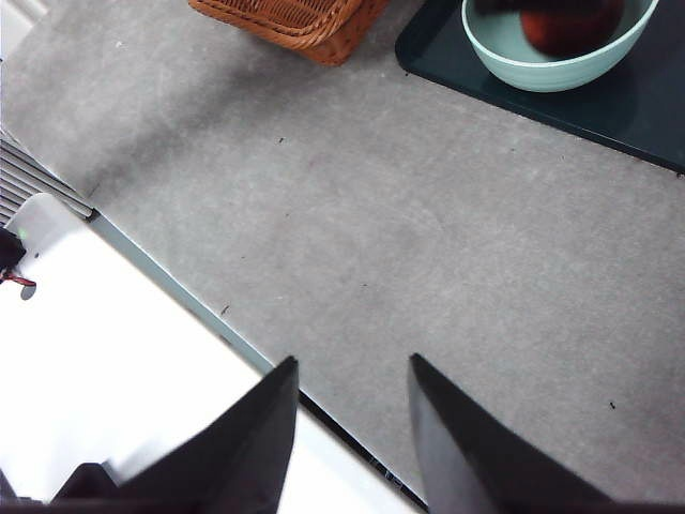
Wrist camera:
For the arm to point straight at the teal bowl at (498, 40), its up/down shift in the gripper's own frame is 4 in up.
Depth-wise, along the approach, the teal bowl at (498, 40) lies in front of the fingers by 11 in.
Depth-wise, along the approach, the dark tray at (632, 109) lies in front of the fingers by 9 in.
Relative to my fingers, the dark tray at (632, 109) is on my right.
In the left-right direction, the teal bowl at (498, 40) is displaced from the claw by 4 in right.
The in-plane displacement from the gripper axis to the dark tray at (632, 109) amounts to 7 in right and 2 in up.
